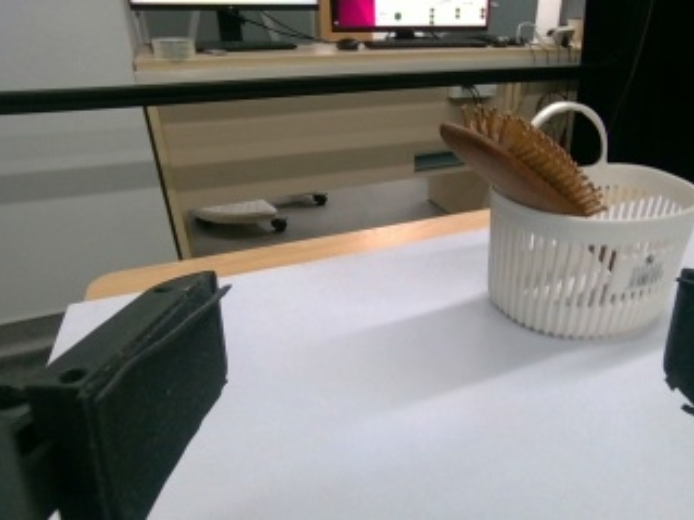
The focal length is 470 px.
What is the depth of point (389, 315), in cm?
38.7
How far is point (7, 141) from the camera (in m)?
1.15
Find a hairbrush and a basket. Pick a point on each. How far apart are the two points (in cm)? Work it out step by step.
Hairbrush: at (506, 148), depth: about 28.3 cm
Basket: at (582, 271), depth: about 32.7 cm
Gap across the image: about 9.8 cm
Depth gap = 32.7 - 28.3 = 4.4 cm
Total distance = sqrt(gap across the image^2 + depth gap^2) = sqrt(9.8^2 + 4.4^2) = 10.7 cm
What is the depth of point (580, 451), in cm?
26.4
